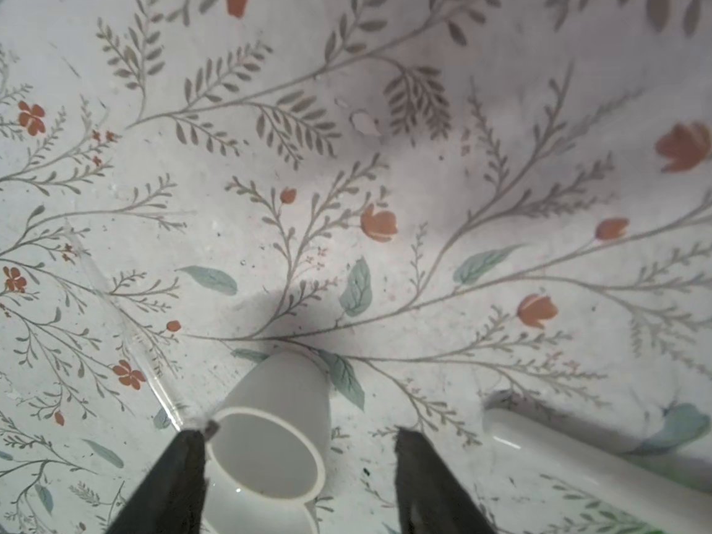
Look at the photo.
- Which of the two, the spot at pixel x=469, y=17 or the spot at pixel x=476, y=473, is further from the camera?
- the spot at pixel x=476, y=473
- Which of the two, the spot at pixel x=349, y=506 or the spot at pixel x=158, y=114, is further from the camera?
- the spot at pixel x=349, y=506
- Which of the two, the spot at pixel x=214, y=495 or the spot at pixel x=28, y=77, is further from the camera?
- the spot at pixel x=214, y=495
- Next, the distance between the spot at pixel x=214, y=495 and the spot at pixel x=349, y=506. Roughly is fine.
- 3 inches
